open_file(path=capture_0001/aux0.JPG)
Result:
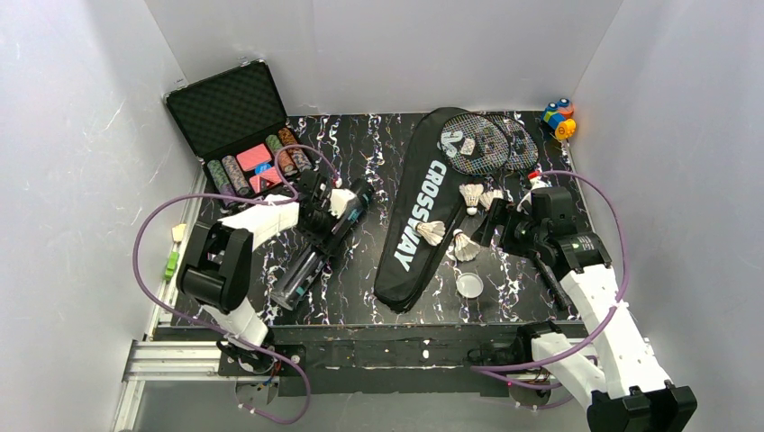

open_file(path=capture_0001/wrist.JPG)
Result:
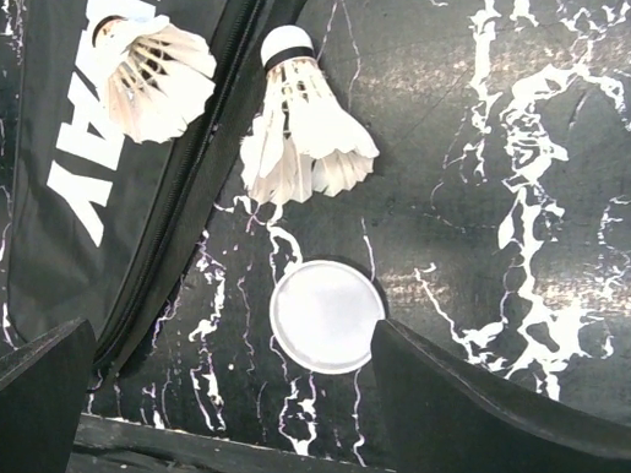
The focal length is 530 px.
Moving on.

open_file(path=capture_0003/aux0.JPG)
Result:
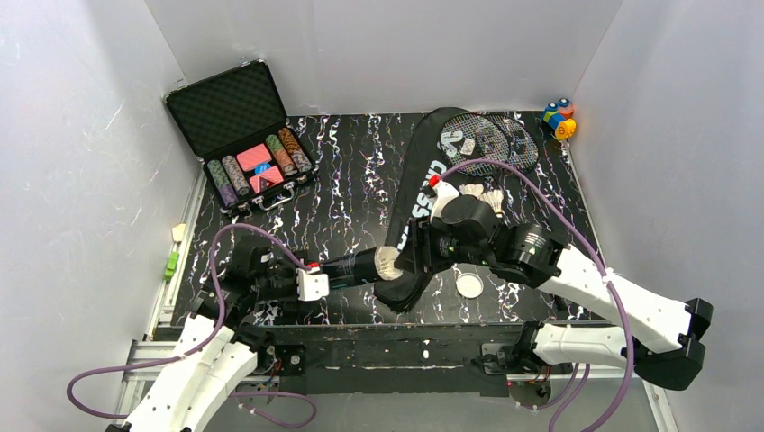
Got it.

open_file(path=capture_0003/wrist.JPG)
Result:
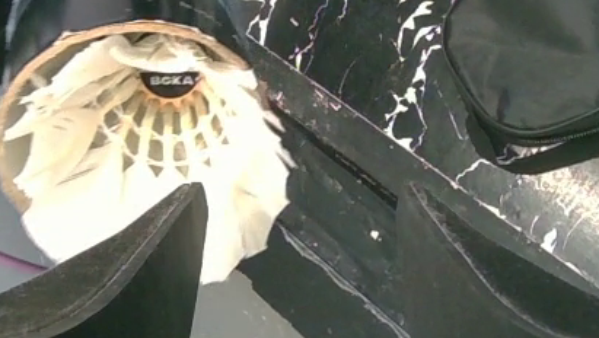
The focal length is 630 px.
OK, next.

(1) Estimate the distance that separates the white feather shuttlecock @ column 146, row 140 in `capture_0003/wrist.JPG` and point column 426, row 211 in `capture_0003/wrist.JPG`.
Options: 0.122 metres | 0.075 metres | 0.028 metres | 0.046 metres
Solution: 0.075 metres
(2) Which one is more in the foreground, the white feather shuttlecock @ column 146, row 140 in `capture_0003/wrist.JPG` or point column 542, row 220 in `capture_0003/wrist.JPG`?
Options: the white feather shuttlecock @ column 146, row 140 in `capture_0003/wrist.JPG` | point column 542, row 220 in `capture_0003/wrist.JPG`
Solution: the white feather shuttlecock @ column 146, row 140 in `capture_0003/wrist.JPG`
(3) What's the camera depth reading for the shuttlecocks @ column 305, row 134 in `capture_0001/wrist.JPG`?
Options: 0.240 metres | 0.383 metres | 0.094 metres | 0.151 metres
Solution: 0.240 metres
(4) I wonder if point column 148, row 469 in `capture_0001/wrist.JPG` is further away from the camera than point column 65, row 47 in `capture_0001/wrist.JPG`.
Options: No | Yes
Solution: Yes
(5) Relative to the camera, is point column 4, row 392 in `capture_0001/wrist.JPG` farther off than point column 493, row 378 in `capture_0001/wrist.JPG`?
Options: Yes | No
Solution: No
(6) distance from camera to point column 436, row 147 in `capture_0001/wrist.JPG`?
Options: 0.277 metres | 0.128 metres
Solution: 0.277 metres
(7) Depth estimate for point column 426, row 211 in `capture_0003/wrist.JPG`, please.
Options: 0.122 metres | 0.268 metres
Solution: 0.122 metres
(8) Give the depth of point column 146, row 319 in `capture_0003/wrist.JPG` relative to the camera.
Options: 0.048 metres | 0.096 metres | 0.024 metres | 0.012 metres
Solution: 0.096 metres
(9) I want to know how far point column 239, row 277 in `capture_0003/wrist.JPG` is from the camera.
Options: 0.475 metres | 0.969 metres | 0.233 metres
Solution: 0.475 metres
